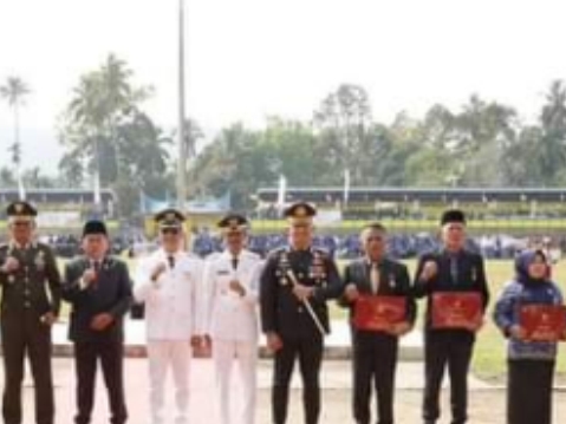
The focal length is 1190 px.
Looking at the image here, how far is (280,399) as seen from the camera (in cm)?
919

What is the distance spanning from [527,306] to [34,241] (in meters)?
3.89

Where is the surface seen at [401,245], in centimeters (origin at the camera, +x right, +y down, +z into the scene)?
(522, 148, 5322)

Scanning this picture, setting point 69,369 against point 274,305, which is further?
point 69,369

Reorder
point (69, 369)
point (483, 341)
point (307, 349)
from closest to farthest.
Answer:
point (307, 349) < point (69, 369) < point (483, 341)

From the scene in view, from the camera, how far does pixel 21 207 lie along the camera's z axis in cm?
924

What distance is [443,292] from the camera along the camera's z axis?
935 centimetres

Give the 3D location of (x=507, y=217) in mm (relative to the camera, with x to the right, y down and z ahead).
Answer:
(15049, 420, 81226)

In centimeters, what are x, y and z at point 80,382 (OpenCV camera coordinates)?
(-158, 134, 919)

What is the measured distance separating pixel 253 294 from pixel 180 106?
35.2ft

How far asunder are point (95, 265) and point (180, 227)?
744 mm

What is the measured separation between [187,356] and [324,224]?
64.1 metres

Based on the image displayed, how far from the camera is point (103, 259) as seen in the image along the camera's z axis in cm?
933

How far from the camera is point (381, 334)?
9.34 metres

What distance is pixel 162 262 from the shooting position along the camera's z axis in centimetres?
929

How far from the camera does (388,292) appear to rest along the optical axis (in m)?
9.37

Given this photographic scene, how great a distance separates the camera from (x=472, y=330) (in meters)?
9.37

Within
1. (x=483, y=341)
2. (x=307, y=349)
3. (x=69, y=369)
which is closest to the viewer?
(x=307, y=349)

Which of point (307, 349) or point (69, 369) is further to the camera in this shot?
point (69, 369)

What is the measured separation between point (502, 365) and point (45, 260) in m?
6.96

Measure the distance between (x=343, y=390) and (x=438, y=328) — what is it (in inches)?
117

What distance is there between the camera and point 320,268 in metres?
9.31
